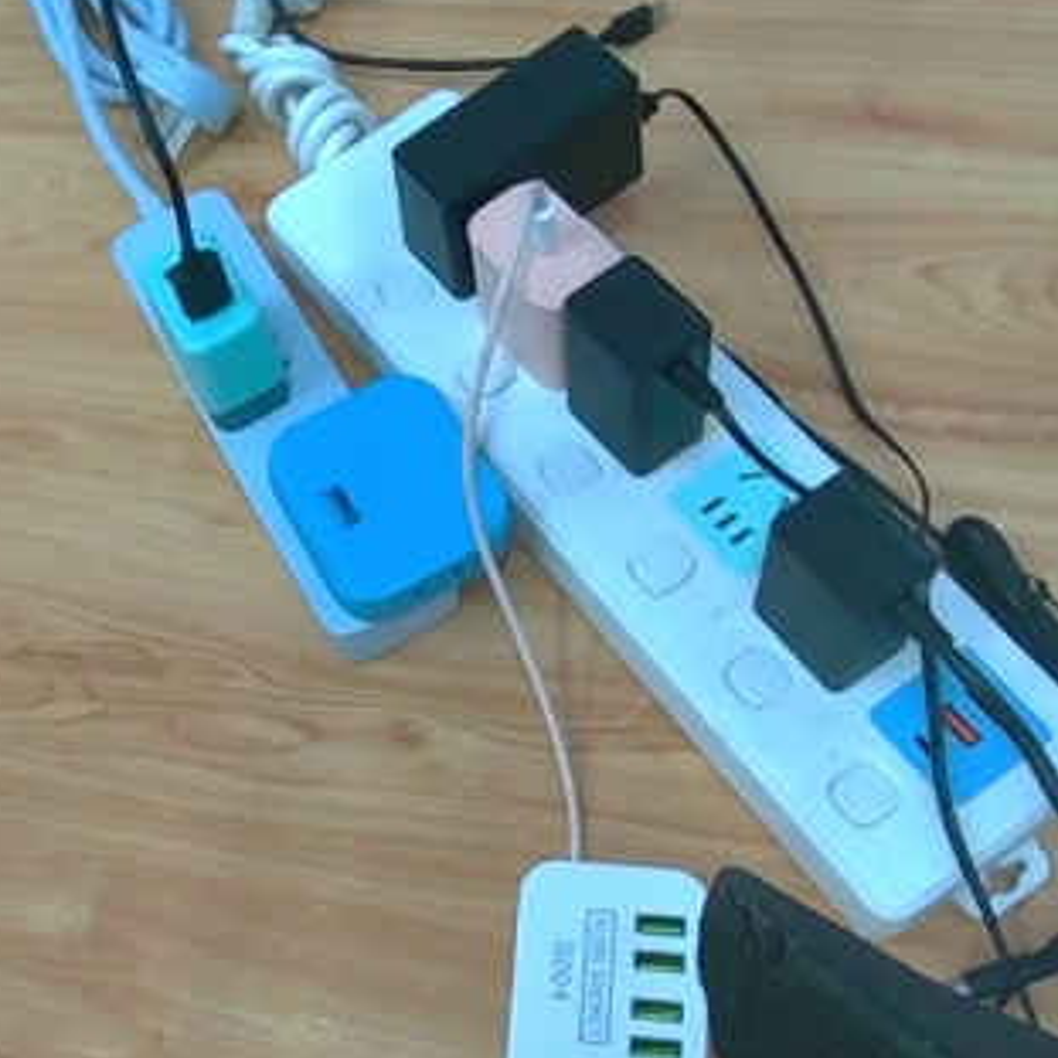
The z-distance from the camera to the blue plug near (x=372, y=505) is 16.6 inches.
To grasp the blue plug near (x=372, y=505), the gripper must open about 2.0 inches.
